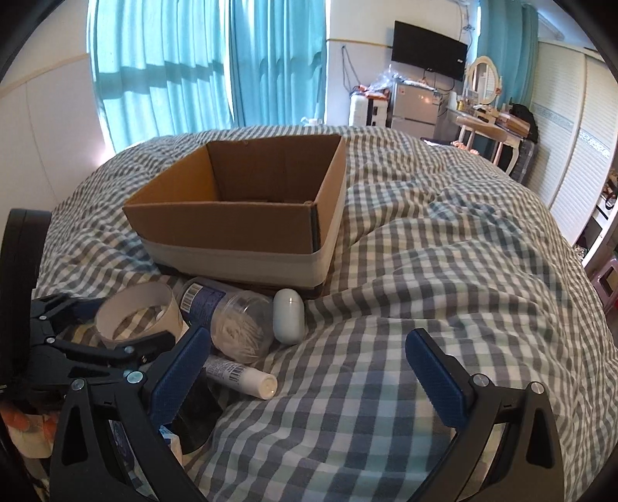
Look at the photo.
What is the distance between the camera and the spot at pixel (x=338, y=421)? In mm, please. About 101 millimetres from the camera.
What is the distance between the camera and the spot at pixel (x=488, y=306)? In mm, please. About 141 millimetres from the camera.
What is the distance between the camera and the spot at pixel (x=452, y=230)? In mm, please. About 259 millimetres from the camera.
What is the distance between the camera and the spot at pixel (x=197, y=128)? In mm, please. About 1421 millimetres from the camera.
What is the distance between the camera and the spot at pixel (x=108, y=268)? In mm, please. About 201 millimetres from the camera.
